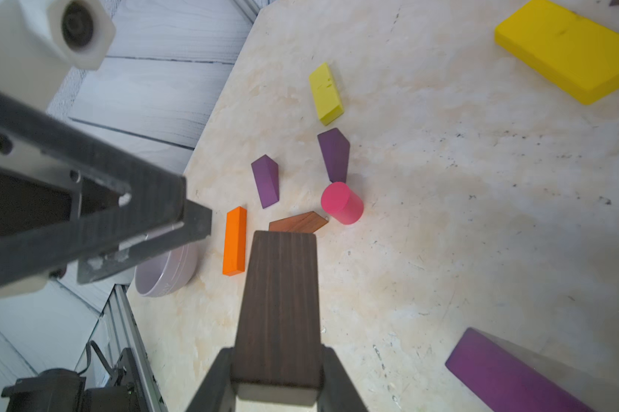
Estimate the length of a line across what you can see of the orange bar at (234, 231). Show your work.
Real span ≈ 8.8 cm
Opposite edges: (233, 274), (236, 207)
Span in pixels = √((236 − 233)² + (274 − 207)²) = 67 px
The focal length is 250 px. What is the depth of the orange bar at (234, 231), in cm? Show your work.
Distance = focal length × real span ÷ span in pixels = 250 × 8.8 ÷ 67 = 32.8 cm
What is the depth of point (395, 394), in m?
0.176
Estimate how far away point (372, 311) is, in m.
0.204
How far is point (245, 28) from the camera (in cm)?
62.7
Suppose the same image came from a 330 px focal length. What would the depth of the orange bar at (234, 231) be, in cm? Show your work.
Distance = focal length × real span ÷ span in pixels = 330 × 8.8 ÷ 67 = 43.3 cm
